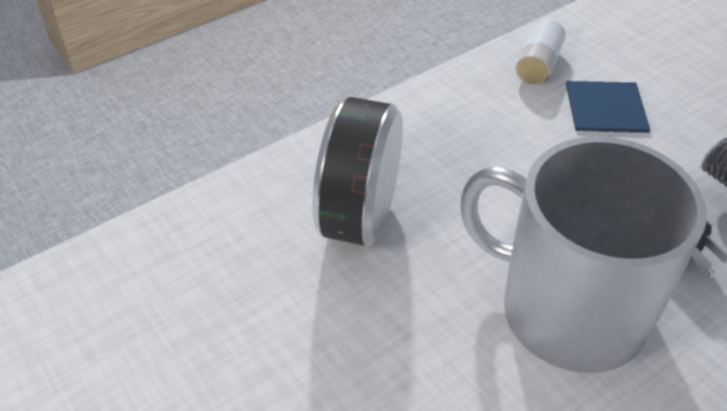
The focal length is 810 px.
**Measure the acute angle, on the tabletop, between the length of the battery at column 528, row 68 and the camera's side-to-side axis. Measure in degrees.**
About 67°.

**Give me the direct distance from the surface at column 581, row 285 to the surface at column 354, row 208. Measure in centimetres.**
About 13 centimeters.

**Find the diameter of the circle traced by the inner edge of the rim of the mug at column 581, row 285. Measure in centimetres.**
About 8 centimeters.

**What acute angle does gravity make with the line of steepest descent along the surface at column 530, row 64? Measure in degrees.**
About 0°.

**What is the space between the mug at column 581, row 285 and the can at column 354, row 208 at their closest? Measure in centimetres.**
About 4 centimeters.

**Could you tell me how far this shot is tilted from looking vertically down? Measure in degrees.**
About 42°.

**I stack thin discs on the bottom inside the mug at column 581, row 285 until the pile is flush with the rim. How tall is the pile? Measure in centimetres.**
About 9 centimeters.

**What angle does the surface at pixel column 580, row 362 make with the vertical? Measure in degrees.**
About 3°.

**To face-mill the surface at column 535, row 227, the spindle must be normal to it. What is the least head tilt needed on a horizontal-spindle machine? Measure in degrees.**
About 1°.

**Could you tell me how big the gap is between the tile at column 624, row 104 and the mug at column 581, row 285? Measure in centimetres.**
About 11 centimeters.

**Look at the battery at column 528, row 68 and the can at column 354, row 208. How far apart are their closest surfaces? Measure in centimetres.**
About 14 centimeters.

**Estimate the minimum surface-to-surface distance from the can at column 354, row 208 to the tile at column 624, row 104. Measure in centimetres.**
About 14 centimeters.

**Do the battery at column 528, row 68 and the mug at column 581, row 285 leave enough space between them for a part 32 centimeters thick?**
No.

